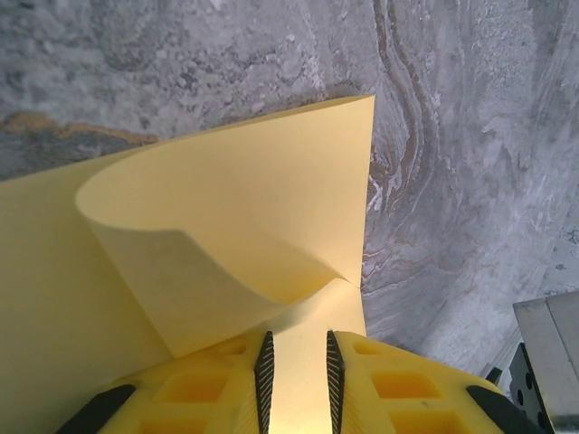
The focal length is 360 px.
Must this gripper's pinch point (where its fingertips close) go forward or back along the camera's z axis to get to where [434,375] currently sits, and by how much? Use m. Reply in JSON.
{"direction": "back", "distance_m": 0.028}

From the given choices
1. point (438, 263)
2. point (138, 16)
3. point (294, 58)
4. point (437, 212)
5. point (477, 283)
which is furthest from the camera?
point (477, 283)

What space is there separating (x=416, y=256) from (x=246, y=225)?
0.101 meters

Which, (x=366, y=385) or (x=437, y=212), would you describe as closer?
(x=366, y=385)

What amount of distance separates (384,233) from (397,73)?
53mm

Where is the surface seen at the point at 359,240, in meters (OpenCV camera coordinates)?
(0.020, 0.007, 0.111)

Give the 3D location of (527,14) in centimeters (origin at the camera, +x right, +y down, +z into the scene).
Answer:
(10.5, -9.1, 15.8)

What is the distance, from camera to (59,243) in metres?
0.051

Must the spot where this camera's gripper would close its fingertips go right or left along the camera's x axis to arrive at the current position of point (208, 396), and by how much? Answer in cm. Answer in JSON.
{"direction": "left", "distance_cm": 1.8}

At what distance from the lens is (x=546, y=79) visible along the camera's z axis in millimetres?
215

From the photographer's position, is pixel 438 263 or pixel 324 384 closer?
pixel 324 384

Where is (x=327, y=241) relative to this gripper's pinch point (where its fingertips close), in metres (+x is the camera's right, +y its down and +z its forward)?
(0.008, -0.028, 0.006)

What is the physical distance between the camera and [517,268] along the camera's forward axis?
0.359m

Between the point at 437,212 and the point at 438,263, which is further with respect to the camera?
the point at 438,263

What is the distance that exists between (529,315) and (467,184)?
8.0cm

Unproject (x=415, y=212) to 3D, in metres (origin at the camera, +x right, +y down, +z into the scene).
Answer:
(0.047, -0.002, 0.137)

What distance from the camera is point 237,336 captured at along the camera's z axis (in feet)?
0.275

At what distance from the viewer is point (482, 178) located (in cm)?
18.5

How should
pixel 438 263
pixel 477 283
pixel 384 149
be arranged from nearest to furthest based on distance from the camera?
pixel 384 149, pixel 438 263, pixel 477 283

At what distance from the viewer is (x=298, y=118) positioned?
0.251 ft

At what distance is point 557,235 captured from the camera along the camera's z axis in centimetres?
54.2

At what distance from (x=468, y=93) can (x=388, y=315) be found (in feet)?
0.314

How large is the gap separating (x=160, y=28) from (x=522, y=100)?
0.205 m

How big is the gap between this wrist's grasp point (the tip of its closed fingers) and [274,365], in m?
0.011

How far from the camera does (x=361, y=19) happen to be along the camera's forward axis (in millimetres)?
83

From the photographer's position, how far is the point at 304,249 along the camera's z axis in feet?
0.301

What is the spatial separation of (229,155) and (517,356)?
165mm
